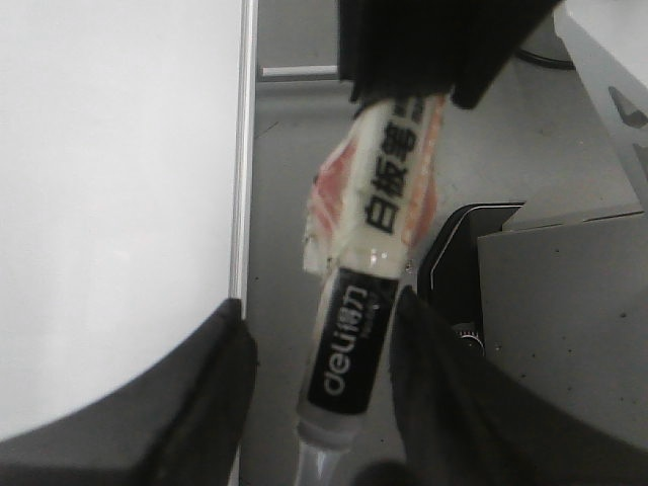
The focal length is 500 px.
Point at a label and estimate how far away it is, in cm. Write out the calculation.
Pixel: (358, 313)
Opposite edges: (335, 411), (368, 275)
Apparent size = √((368 - 335)² + (411 - 275)²) = 140 px
Physical size ≈ 2.8 cm
Distance = focal length × physical size / apparent size = 500 × 2.8 / 140 = 10.0 cm
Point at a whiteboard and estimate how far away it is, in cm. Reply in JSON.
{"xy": [119, 88], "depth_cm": 32.7}
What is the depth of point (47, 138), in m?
0.284
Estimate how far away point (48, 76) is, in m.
0.289
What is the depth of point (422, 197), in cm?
10.3
